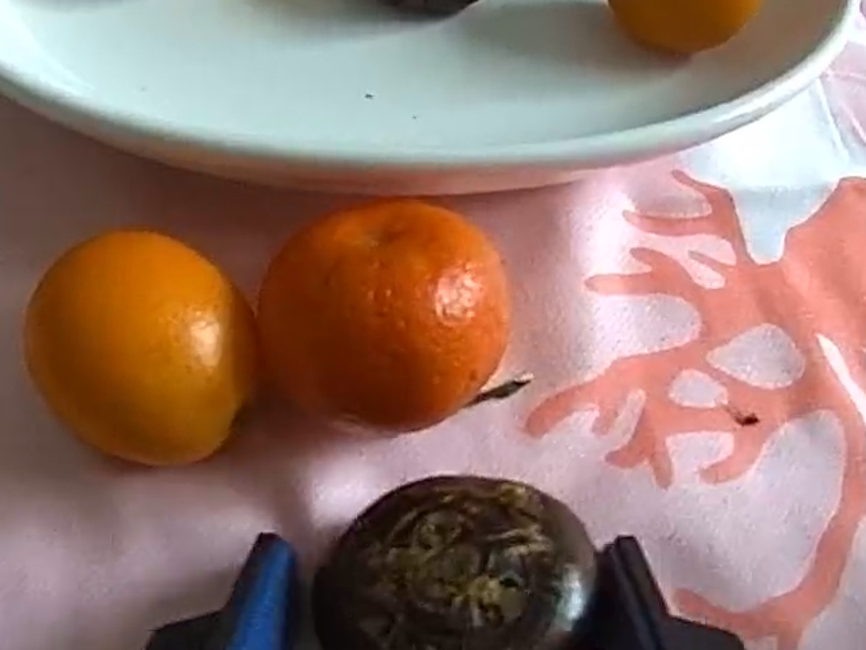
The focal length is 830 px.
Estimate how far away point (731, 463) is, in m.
0.142
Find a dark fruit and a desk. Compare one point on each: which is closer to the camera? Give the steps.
Dark fruit: pixel (454, 622), depth ≈ 10.3 cm
Desk: pixel (847, 246), depth ≈ 17.0 cm
Comparison: 10.3 < 17.0
Closer: dark fruit
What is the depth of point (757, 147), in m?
0.182
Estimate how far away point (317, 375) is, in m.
0.119
